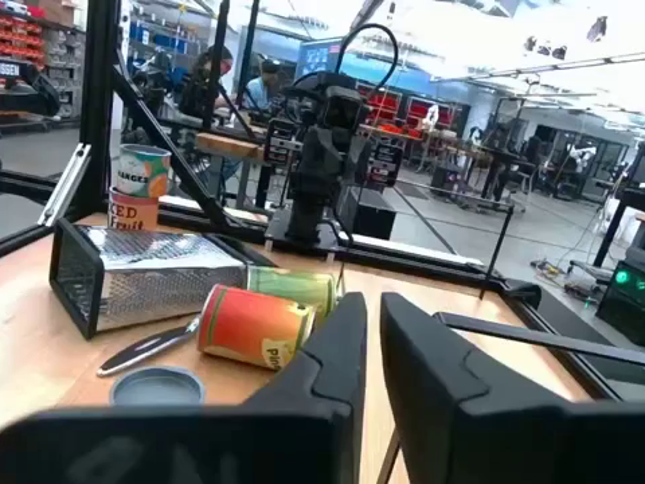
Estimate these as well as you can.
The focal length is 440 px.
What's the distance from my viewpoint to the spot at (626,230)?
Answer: 3.90 m
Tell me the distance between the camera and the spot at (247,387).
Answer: 0.39 m
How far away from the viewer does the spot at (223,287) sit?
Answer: 0.42 m
